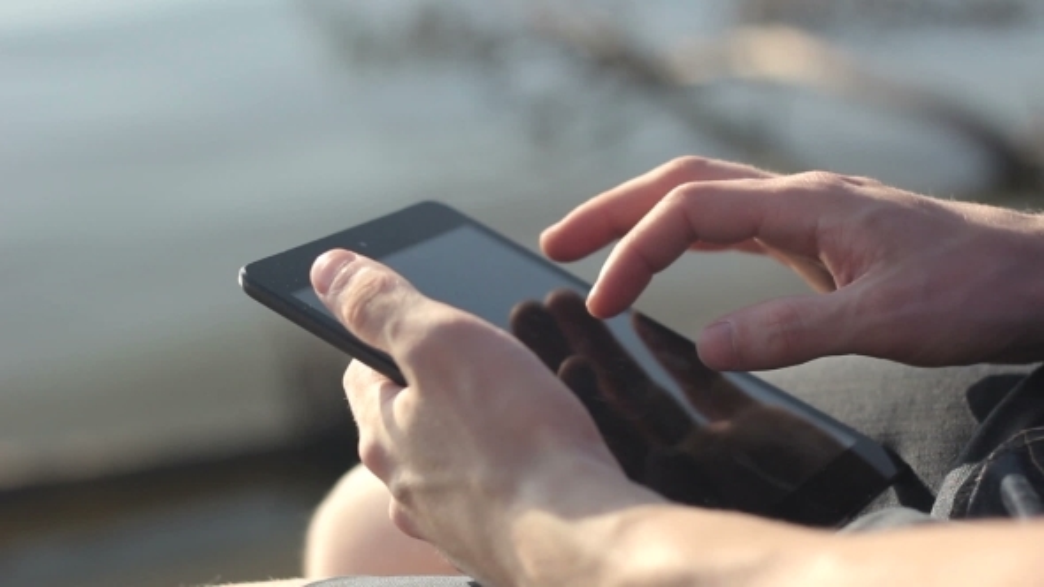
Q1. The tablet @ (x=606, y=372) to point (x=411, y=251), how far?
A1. 2.9 in.

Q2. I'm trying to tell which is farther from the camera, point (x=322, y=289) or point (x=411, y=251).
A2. Point (x=411, y=251).

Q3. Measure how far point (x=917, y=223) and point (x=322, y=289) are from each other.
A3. 6.6 in.

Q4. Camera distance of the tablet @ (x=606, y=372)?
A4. 20.1 in.

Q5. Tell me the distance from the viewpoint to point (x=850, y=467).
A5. 19.5 in.

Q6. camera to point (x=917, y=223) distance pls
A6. 20.1 in.

